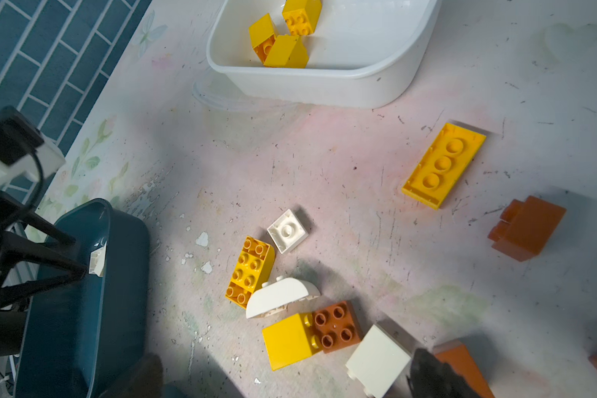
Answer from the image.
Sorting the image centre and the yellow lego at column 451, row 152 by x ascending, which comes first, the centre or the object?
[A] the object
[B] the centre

B

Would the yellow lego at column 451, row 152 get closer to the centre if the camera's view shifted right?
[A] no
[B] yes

B

